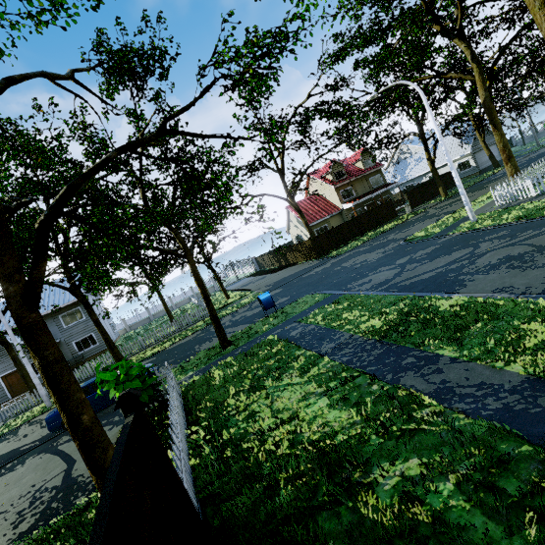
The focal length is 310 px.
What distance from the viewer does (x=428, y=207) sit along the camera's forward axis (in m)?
31.1

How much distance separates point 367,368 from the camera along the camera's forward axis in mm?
7386

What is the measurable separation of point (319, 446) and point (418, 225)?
22.3 meters

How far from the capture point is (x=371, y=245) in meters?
25.1

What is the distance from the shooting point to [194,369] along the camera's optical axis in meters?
13.9

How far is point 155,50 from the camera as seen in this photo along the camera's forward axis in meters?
11.3

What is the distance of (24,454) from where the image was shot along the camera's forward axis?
45.3ft

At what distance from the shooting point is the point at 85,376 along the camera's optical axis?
80.4 ft

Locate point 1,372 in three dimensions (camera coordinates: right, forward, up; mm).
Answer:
(-23470, 28461, -8628)

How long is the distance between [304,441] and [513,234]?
11821 millimetres

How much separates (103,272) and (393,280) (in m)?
10.9

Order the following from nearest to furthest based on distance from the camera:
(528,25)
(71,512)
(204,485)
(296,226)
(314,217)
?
(204,485) < (71,512) < (528,25) < (314,217) < (296,226)

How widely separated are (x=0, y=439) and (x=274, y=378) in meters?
19.0

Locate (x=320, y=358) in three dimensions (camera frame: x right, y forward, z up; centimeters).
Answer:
(140, 906, -245)

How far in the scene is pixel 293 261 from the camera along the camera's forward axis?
125 ft

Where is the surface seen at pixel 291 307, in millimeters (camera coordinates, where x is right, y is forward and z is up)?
(1024, 16729, -1843)

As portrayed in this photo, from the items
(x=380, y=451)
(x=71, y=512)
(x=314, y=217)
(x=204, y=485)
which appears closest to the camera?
(x=380, y=451)

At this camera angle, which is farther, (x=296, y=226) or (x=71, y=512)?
(x=296, y=226)

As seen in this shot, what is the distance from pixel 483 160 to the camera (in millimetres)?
40445

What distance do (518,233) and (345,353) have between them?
356 inches

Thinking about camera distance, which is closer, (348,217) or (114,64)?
(114,64)

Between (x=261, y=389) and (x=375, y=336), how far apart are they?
11.5 ft
